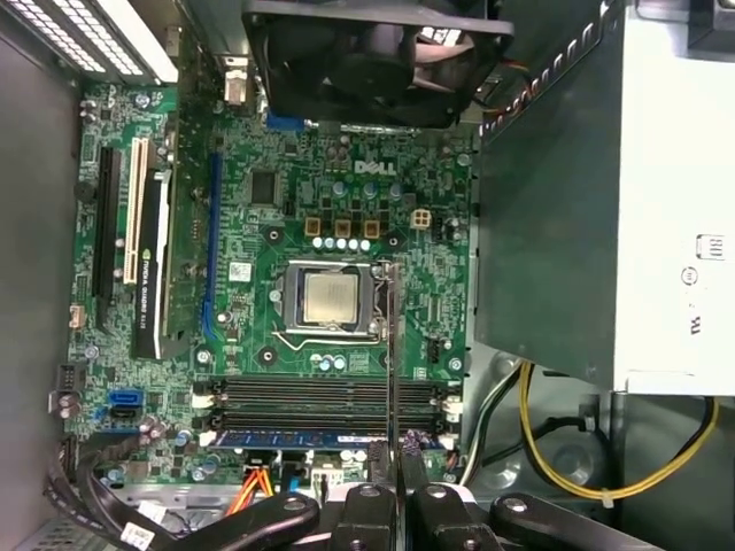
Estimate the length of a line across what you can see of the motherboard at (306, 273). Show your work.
True size ≈ 24.4 cm
Edges: (74, 256), (466, 286)
Apparent size = √((466 − 74)² + (286 − 256)²) = 393 px
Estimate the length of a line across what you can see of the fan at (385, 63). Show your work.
True size ≈ 9.5 cm
Edges: (257, 63), (495, 63)
Apparent size = 495 − 257 = 238 px
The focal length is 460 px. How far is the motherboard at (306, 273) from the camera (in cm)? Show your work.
Distance from the camera = focal length × true size / apparent size = 460 × 24.4 / 393 = 28.6 cm
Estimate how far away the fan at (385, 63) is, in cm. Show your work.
Distance from the camera = focal length × true size / apparent size = 460 × 9.5 / 238 = 18.4 cm
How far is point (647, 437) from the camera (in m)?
0.28
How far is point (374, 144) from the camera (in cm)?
29.1
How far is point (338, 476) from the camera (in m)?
0.26
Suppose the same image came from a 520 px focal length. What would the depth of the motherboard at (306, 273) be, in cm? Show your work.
Distance from the camera = focal length × true size / apparent size = 520 × 24.4 / 393 = 32.3 cm
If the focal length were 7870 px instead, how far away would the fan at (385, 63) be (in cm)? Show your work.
Distance from the camera = focal length × true size / apparent size = 7870 × 9.5 / 238 = 314.1 cm
